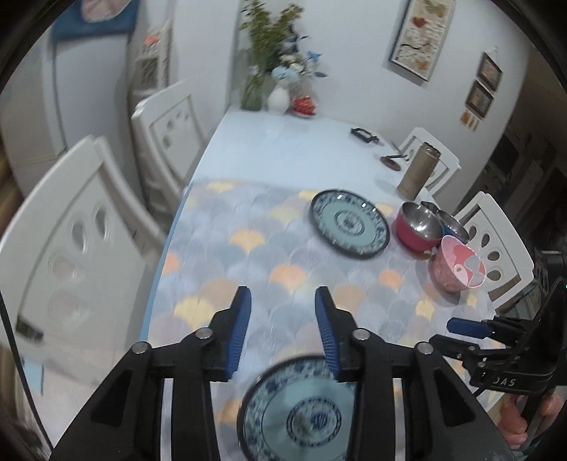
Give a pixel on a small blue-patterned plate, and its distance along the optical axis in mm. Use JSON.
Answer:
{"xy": [298, 415], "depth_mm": 184}

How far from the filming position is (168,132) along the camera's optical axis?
49.3 centimetres

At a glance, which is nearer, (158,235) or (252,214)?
(252,214)

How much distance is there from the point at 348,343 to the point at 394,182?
0.710 metres

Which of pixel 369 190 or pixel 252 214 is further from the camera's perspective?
pixel 369 190

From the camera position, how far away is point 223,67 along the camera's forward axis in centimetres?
60.2

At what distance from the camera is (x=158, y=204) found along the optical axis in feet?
3.611

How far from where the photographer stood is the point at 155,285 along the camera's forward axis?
26.2cm

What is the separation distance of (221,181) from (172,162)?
0.204 metres

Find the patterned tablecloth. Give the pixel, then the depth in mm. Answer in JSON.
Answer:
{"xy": [248, 255], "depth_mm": 332}

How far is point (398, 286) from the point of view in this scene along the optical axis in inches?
13.72

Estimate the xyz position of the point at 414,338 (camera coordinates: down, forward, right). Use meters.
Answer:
(0.167, 0.283, 0.221)

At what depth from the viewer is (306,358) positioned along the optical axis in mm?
224

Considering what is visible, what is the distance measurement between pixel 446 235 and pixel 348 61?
0.875 meters

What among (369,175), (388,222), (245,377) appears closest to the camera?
(245,377)

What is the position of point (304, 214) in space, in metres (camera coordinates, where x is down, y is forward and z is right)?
(-0.045, 0.422, 0.046)

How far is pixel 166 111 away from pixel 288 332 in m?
0.591

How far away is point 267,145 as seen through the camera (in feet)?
2.016

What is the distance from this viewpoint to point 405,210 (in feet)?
1.418
